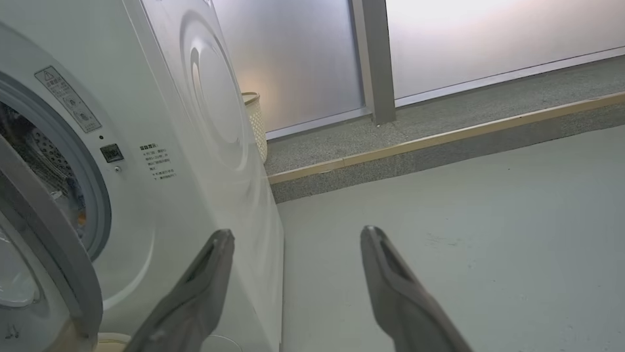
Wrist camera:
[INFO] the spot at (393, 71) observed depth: 1430mm
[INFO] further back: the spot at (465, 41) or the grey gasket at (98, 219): the spot at (465, 41)
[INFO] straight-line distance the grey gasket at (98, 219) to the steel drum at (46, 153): 122mm
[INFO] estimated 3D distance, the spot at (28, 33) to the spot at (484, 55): 1556mm
